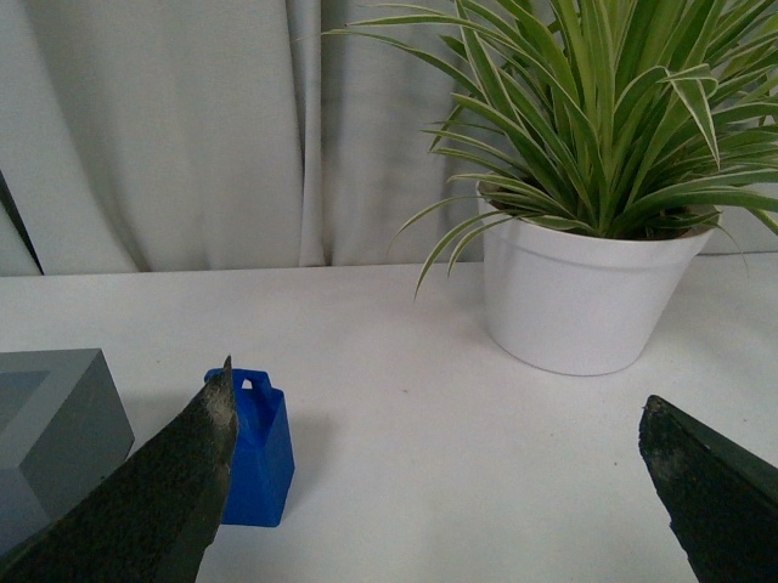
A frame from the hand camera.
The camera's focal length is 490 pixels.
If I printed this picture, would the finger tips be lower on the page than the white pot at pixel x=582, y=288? yes
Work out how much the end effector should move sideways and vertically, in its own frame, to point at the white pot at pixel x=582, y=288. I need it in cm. right by 13.0 centimetres, down by 9.9 centimetres
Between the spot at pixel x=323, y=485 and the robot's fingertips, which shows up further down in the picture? the spot at pixel x=323, y=485
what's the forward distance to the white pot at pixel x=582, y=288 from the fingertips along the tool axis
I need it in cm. about 22.9 centimetres
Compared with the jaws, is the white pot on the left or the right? right
